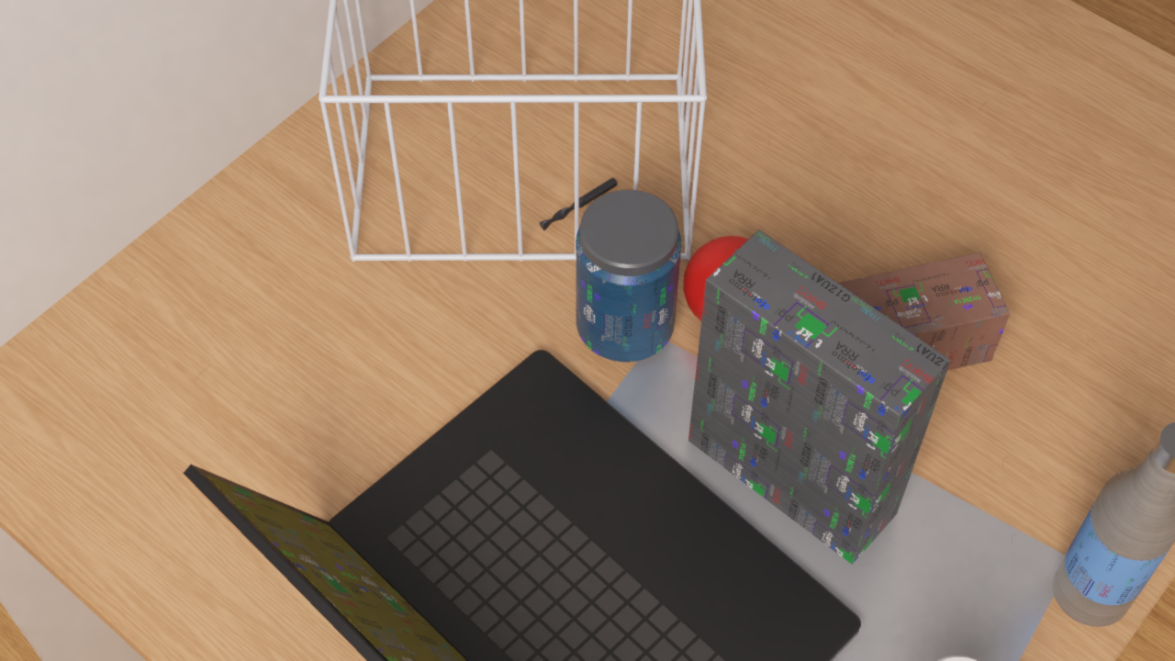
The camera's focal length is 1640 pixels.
Input: For the surface at <252, 406> and the box seen at <811, 394>, whose distance to the camera is larger? Answer in JSON.
Output: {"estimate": "surface at <252, 406>"}
Input: What is the true 3D distance from the jar seen at <627, 274> to the laptop seen at <542, 545>? Use meters. Answer in JSON.
Output: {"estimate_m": 0.22}
Input: Has the jar seen at <627, 274> got more than 0.9 m of space between it and the camera? Answer in JSON.
Output: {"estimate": true}
Input: At what distance from the camera does the laptop seen at <542, 545> appear? Use meters. Answer in JSON.
Output: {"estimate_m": 1.27}
Input: Tell me the distance from the viewpoint to the surface at <692, 207>. Use meters. Answer in JSON.
Output: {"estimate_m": 1.38}
Input: Need the closer of the surface at <766, 287> and the surface at <481, 419> to the camera. Answer in JSON.
Output: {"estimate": "surface at <766, 287>"}
Input: What's the distance between the box seen at <811, 394> and the surface at <1026, 650>? Use meters. Answer in JSON.
Output: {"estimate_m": 0.28}
Input: Does the surface at <877, 410> fall at a range of less than 0.7 m from the camera? Answer in JSON.
Output: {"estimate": false}
